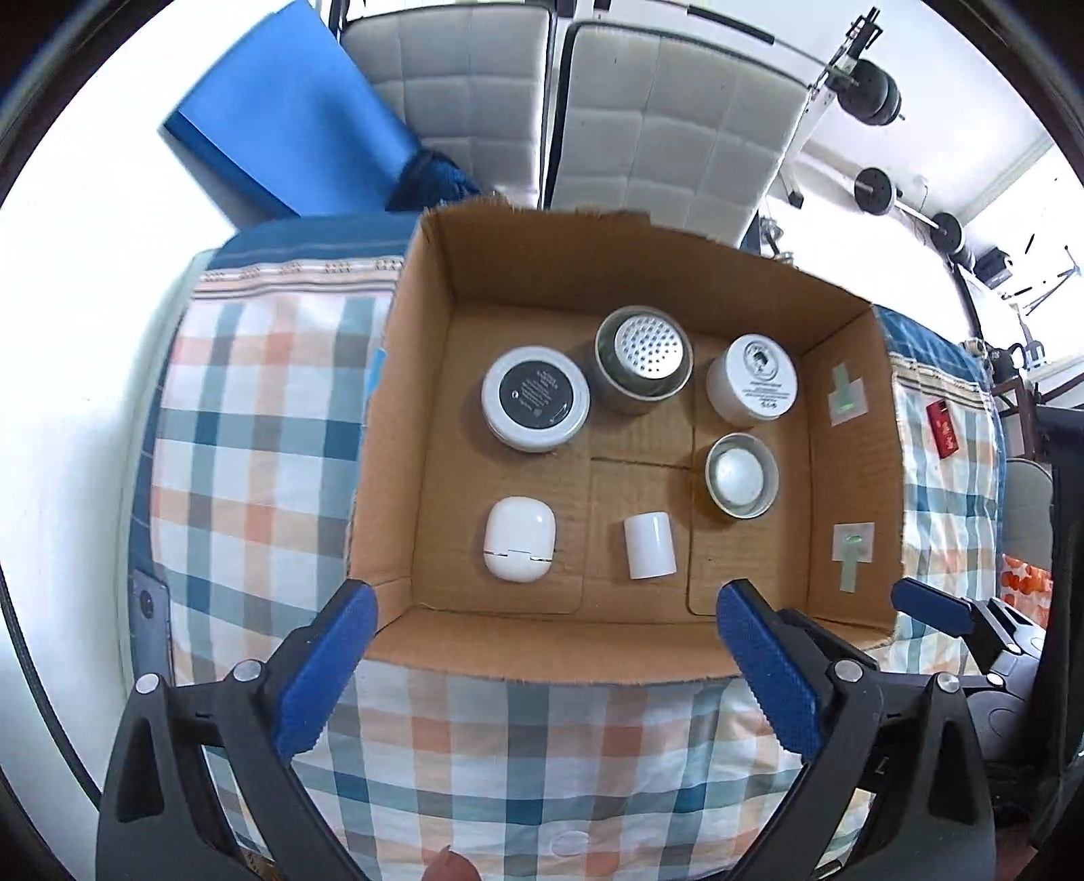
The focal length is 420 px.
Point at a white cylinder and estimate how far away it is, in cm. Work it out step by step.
Pixel: (648, 547)
Opposite edges: (644, 513), (654, 577)
Size in the image = sqrt((654 - 644)**2 + (577 - 513)**2) = 65 px
True size ~ 4.4 cm
Distance = focal length * true size / size in the image = 420 * 4.4 / 65 = 28.4 cm
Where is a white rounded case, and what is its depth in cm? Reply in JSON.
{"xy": [519, 547], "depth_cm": 26.0}
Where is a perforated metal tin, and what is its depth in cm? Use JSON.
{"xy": [642, 358], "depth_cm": 25.9}
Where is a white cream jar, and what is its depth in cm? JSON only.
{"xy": [755, 377], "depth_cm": 27.9}
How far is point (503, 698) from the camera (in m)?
0.27
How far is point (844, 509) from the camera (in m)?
0.26
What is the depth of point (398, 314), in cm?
19.9
